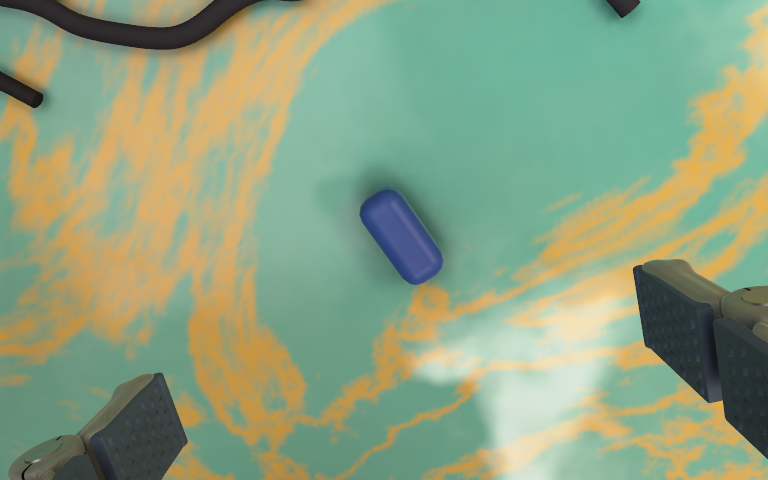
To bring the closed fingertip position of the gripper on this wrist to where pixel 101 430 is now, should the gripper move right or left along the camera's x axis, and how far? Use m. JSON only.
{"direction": "left", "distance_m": 0.074}

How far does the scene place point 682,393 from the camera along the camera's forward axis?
0.367m

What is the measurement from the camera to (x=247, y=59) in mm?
327

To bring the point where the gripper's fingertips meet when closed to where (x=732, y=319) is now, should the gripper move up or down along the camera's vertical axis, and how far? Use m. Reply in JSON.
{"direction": "up", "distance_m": 0.018}

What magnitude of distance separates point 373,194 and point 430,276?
5.7 cm

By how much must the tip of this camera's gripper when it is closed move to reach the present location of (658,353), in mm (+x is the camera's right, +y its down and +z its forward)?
(70, -4, -13)

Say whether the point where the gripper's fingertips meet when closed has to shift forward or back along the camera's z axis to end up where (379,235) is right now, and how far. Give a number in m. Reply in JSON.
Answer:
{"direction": "forward", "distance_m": 0.155}

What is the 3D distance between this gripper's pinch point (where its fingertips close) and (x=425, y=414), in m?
0.227

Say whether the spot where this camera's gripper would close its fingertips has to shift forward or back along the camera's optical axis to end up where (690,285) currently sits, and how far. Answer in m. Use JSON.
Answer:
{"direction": "back", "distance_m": 0.032}

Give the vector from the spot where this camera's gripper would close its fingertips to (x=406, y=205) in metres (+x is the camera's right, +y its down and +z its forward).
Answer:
(0.009, -0.054, 0.156)

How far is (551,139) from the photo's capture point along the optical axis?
0.332 meters

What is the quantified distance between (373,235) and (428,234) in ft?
0.105

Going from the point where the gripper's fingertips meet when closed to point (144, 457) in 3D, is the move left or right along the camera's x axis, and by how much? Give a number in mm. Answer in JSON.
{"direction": "left", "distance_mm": 68}

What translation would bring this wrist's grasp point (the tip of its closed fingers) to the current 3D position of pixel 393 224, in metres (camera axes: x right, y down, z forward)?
(0.001, -0.043, 0.152)

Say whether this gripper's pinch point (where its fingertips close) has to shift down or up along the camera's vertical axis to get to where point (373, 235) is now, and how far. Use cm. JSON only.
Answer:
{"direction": "up", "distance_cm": 3.7}

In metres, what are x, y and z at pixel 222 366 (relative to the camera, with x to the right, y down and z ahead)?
(-0.106, 0.083, 0.374)

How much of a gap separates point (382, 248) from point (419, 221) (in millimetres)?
26

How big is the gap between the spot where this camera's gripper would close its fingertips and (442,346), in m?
0.204

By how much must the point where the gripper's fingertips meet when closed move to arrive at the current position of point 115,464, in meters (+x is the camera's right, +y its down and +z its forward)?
(-0.070, 0.021, -0.026)

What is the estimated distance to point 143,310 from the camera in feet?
1.202
